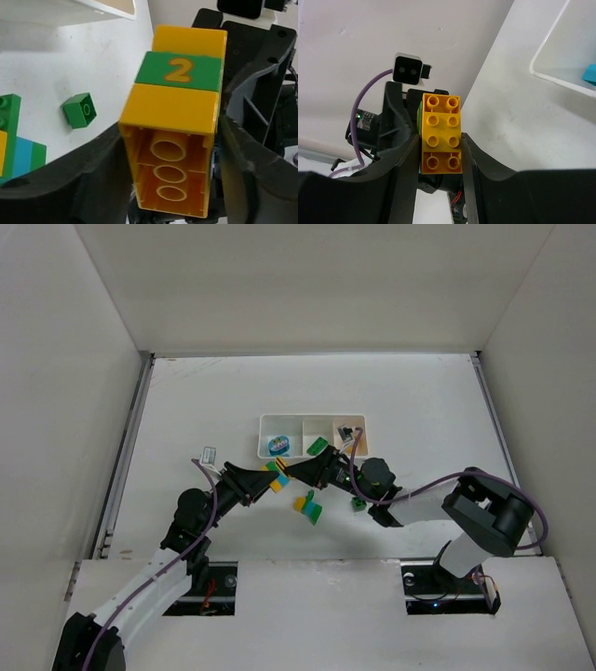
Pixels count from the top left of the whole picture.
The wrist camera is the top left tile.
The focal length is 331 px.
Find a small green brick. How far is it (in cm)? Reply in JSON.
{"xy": [79, 110], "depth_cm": 36.7}
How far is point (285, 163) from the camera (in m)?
0.091
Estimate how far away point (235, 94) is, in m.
0.180
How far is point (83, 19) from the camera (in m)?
0.350
